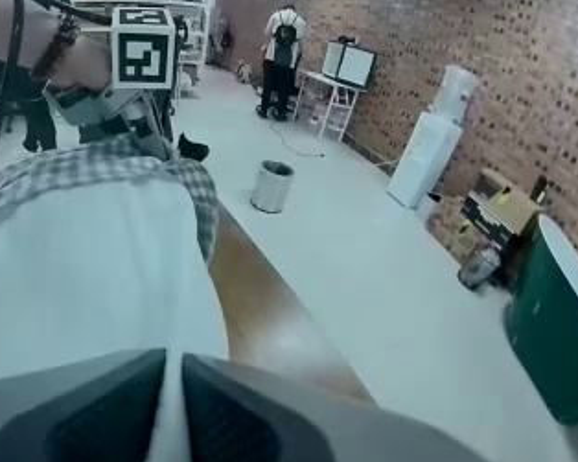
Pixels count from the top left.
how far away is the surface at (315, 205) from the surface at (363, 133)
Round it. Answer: 2.0 m
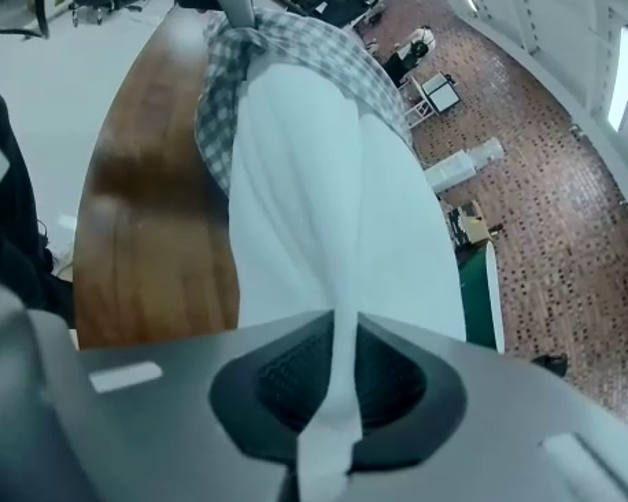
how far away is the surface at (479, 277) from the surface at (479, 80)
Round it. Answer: 3.6 m
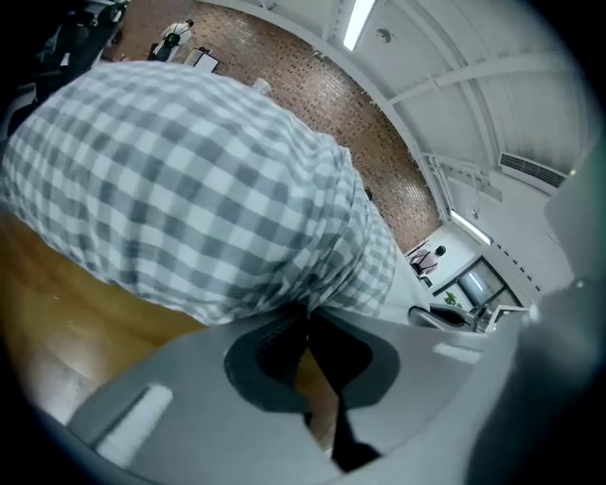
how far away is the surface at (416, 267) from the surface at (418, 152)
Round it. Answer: 2.7 m
